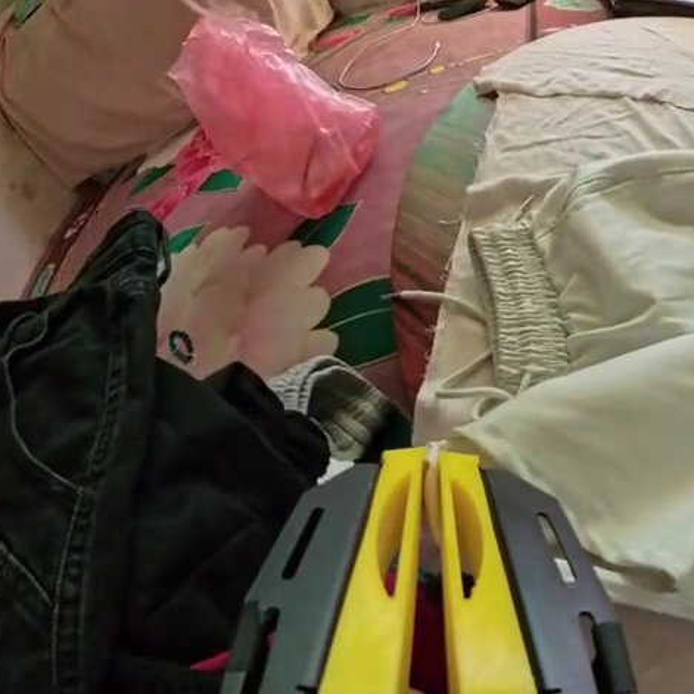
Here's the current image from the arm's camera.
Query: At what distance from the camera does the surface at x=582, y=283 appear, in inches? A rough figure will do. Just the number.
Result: 12
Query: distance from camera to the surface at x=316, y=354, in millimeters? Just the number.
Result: 551
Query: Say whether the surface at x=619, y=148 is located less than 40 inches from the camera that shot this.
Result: Yes
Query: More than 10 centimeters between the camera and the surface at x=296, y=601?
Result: No
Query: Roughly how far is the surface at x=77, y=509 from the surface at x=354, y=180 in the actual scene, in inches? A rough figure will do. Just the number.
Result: 26
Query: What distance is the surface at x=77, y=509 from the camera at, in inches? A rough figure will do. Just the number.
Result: 6
